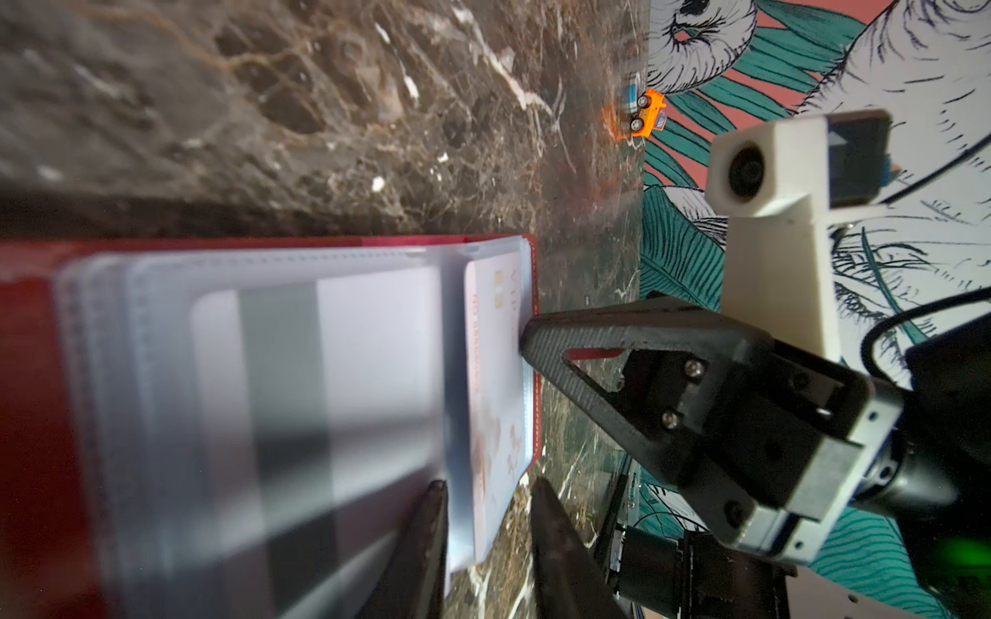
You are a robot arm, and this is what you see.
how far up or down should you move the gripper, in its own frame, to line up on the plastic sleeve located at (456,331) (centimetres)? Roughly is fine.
4 up
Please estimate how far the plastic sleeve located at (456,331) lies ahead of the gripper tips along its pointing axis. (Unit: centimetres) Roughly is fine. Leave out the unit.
2
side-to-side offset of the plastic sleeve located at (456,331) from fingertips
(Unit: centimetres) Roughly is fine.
1 to the left
